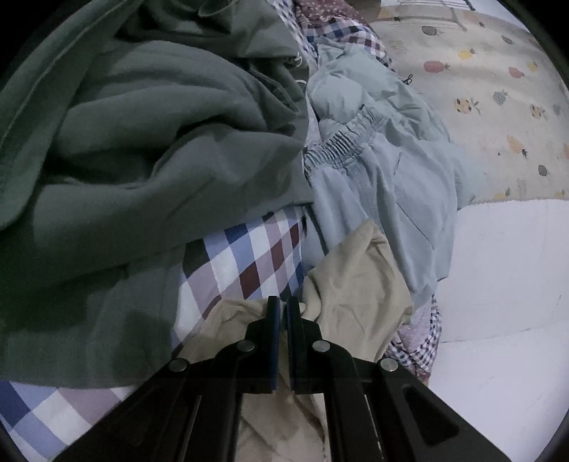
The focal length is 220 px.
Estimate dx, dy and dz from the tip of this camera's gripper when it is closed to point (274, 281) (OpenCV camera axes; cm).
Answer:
(-0.5, -0.1, 8.1)

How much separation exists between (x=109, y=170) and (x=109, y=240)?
28 millimetres

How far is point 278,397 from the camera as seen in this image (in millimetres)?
154

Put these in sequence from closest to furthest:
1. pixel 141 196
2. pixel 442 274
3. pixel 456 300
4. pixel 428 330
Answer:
pixel 141 196
pixel 442 274
pixel 428 330
pixel 456 300

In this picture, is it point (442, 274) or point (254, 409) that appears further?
point (442, 274)

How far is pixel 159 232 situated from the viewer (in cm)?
8.5

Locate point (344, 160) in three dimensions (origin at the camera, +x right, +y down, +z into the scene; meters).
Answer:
(0.093, -0.124, 0.290)

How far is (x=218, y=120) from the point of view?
97mm

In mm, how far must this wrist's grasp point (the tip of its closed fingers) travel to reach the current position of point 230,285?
45

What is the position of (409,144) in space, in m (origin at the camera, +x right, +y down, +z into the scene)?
(0.272, -0.214, 0.365)

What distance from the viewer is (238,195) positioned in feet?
0.425

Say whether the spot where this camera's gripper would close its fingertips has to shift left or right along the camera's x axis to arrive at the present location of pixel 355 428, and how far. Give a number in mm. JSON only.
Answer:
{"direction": "right", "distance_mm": 20}

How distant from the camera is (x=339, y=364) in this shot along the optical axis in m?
0.068

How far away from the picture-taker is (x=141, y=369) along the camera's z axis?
75 millimetres

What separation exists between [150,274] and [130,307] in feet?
0.060

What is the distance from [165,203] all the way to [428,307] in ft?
3.677

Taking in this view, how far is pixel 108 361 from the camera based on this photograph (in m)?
0.063

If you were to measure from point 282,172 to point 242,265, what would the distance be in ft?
0.274

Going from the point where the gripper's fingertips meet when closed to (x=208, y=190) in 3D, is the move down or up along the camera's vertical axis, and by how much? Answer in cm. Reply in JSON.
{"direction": "up", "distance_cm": 6.1}

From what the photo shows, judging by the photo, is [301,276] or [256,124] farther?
[301,276]

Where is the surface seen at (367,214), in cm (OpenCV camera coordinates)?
(12.1, -4.5, 28.3)

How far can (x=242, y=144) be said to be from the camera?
0.111 metres

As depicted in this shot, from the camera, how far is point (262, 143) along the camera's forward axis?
124mm

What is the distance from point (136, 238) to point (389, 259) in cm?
27.7

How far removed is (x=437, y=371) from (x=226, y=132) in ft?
5.803

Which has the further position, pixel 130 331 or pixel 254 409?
pixel 254 409

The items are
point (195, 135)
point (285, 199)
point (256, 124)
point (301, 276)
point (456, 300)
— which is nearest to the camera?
point (195, 135)
